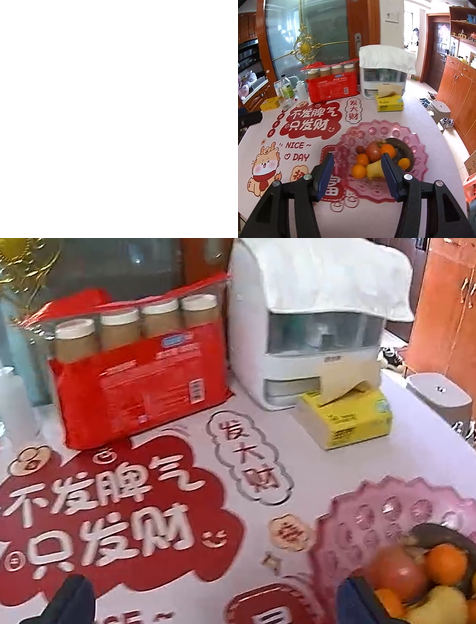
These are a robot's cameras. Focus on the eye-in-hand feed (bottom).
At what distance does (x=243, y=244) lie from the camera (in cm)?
54.0

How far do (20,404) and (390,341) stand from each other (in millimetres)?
2769

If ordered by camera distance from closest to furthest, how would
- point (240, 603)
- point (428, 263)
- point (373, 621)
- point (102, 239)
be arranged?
point (373, 621)
point (240, 603)
point (102, 239)
point (428, 263)

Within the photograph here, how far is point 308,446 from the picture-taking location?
602mm

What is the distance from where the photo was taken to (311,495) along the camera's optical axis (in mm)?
519

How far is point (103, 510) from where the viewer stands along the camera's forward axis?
478mm

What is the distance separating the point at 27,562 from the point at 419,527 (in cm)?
47.3

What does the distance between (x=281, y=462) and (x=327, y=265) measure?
0.31m

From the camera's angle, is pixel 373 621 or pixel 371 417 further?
pixel 371 417

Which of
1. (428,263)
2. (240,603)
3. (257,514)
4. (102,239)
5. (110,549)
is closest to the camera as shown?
(240,603)

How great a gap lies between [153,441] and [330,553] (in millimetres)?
331

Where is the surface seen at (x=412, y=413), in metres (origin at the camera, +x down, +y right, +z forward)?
(-0.041, 0.337, 0.698)

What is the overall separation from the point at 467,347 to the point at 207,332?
1823mm

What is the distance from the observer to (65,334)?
1.550 ft

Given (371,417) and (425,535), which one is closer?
(425,535)

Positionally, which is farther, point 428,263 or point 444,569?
point 428,263

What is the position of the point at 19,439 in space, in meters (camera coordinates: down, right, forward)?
(0.005, -0.363, 0.578)

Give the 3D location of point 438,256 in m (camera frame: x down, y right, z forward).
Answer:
(-1.021, 1.141, 1.835)

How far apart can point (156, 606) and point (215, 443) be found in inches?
11.10

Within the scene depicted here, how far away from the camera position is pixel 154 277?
666mm

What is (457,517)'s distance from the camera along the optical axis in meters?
0.43

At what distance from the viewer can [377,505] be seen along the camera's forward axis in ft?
1.44

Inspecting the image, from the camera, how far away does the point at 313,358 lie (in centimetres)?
60.0
